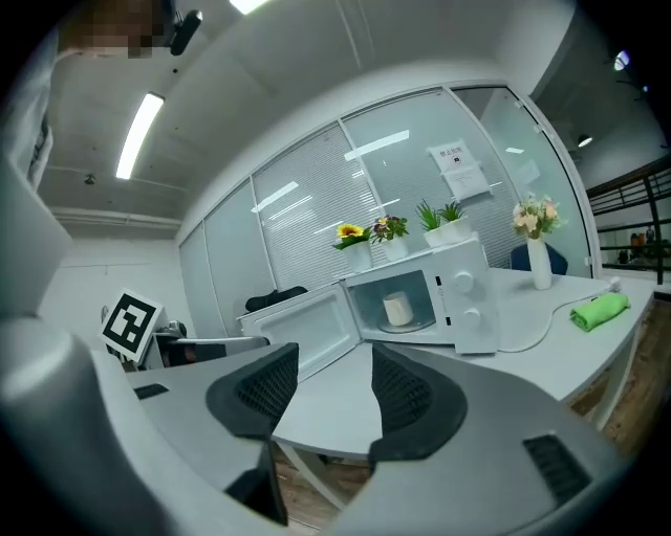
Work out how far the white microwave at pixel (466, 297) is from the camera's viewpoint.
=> 25.4 centimetres
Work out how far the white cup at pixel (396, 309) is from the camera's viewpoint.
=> 46.4 centimetres
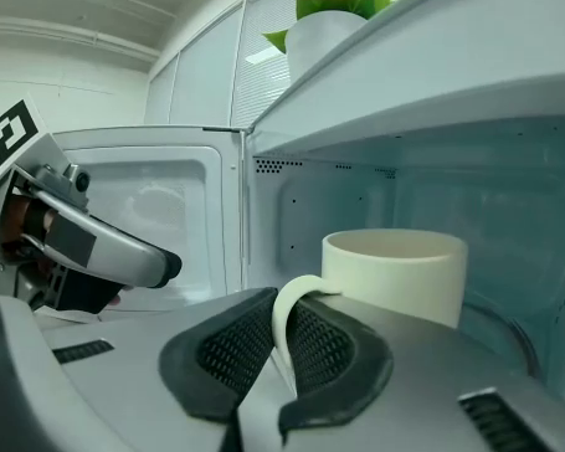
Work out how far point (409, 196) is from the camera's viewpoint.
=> 27.9 centimetres
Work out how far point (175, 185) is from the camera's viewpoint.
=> 18.7 centimetres
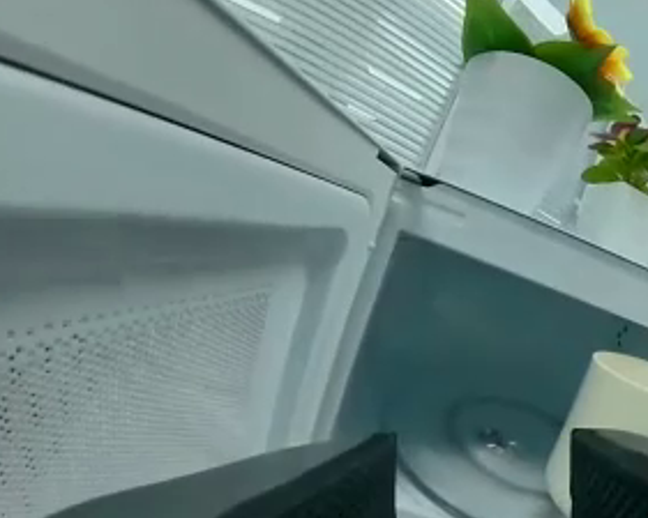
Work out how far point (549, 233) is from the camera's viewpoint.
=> 16.0 centimetres
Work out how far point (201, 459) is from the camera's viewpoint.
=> 12.9 centimetres
